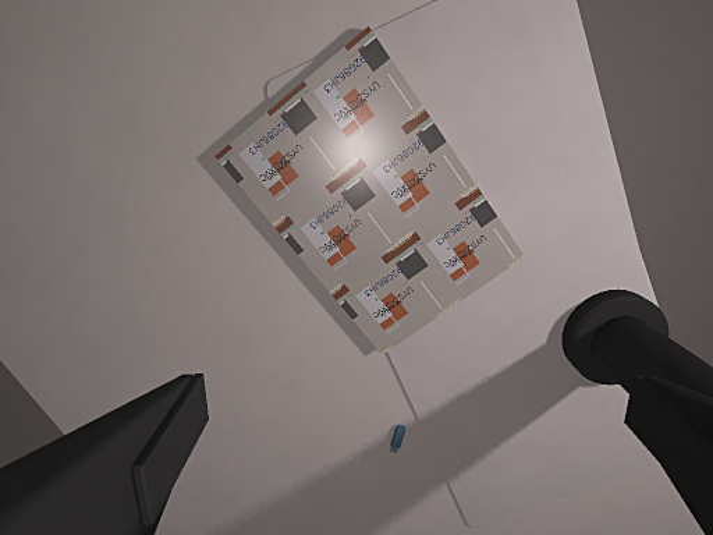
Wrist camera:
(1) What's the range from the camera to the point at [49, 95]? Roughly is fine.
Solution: 0.36 metres
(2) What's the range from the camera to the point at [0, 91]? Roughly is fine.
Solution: 0.36 metres
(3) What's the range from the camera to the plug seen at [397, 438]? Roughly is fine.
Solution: 0.45 metres
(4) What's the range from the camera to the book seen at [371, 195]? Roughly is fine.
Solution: 0.38 metres
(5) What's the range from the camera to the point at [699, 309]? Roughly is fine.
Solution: 1.38 metres
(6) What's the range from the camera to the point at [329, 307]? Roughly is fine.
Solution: 0.42 metres
